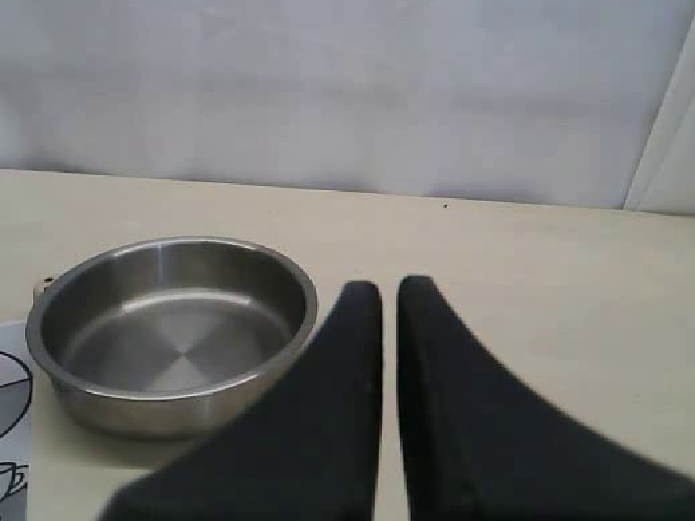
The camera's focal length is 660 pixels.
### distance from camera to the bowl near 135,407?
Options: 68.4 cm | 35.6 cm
35.6 cm

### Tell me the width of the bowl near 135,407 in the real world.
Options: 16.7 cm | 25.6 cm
16.7 cm

